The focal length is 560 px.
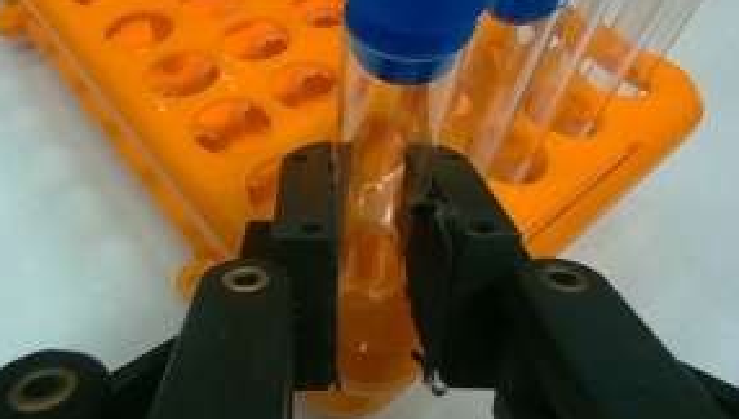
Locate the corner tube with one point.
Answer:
(388,140)

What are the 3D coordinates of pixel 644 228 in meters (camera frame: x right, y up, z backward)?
(0.085, -0.006, -0.184)

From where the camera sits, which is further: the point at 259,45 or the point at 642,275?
the point at 642,275

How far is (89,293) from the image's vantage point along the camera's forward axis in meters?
0.152

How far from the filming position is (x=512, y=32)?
0.236 ft

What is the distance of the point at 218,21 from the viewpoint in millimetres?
149

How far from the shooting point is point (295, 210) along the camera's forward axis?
3.24 inches

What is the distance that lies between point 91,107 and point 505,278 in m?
0.142

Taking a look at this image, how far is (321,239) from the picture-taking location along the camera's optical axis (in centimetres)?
7.6

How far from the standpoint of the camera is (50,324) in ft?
0.480

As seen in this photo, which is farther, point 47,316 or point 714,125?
point 714,125

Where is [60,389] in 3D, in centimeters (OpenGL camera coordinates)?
(-3.3, -1.9, -5.8)

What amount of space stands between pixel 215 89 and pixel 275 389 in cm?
9.6

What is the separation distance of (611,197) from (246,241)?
8.6cm

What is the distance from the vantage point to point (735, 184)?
0.198 m

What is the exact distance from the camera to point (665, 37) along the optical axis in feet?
0.438

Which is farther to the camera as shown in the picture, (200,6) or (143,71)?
(200,6)
